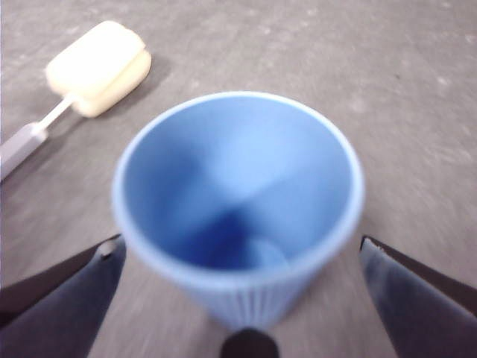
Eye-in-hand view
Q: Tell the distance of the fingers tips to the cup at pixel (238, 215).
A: about 48 mm
